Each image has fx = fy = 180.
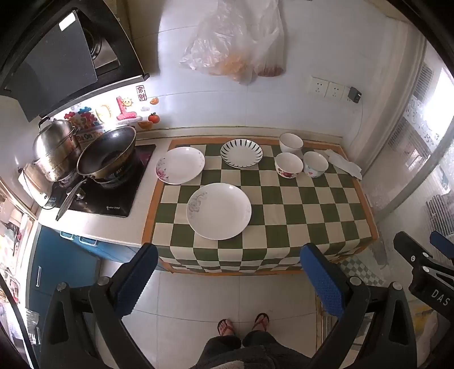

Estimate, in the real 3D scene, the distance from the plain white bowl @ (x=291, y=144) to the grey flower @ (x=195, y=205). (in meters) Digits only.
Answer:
0.521
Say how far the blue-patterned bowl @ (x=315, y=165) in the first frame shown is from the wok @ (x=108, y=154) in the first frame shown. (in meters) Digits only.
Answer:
0.973
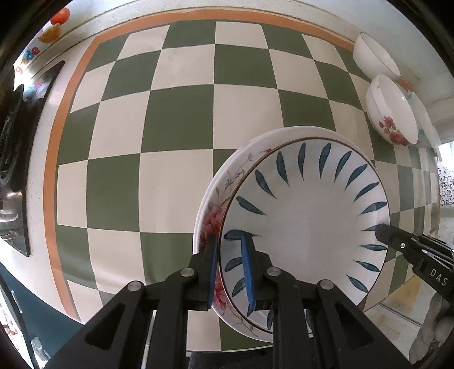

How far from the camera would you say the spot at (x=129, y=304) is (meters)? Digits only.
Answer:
0.052
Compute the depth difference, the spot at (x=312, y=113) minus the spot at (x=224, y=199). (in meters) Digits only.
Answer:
0.076
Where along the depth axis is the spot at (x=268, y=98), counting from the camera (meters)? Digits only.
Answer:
0.195
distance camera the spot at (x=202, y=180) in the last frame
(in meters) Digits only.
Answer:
0.181
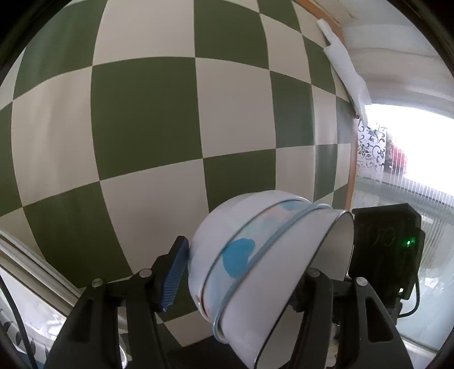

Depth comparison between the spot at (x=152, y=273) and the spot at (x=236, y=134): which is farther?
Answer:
spot at (x=236, y=134)
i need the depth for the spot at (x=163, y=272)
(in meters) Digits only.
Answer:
0.081
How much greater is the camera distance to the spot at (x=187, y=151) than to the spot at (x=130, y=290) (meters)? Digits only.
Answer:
0.068
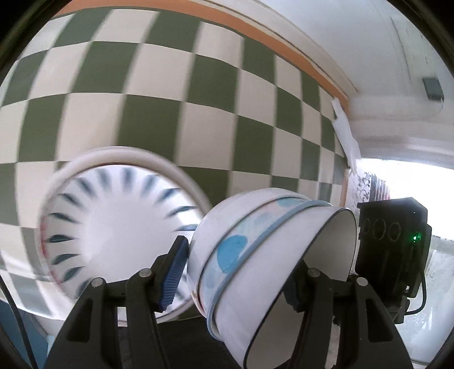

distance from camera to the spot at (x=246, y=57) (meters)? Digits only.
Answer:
0.218
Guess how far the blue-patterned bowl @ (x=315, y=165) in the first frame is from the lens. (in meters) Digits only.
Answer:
0.702
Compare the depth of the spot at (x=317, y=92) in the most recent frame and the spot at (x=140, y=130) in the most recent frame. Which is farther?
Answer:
spot at (x=317, y=92) in the most recent frame
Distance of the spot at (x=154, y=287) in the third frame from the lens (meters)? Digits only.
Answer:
0.071
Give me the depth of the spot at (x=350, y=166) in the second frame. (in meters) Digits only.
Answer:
0.136
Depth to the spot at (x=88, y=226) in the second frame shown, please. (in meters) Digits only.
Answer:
0.167
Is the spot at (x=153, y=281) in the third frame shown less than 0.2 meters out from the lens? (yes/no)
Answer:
yes
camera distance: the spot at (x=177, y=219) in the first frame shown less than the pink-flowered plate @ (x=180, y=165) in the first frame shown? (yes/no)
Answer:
yes
